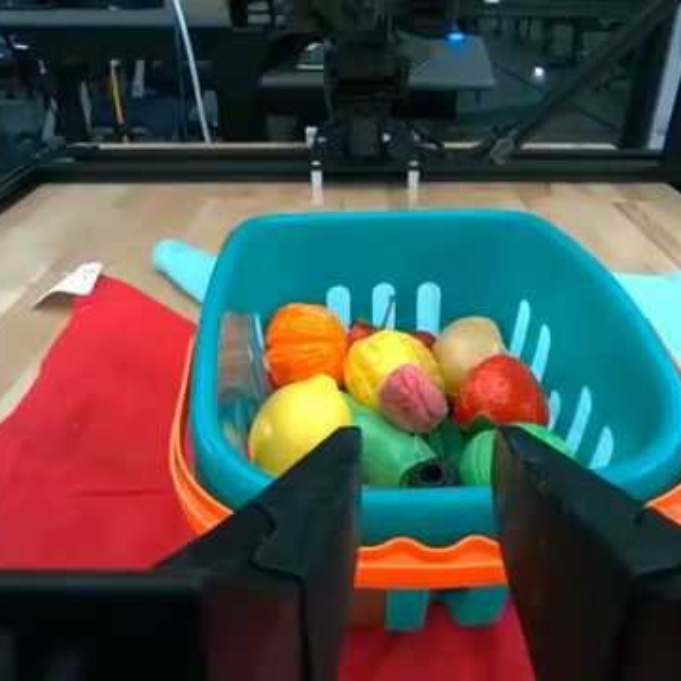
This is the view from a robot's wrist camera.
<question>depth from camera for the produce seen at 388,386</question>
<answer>27.3 centimetres</answer>
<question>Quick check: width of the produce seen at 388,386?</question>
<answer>3.0 centimetres</answer>
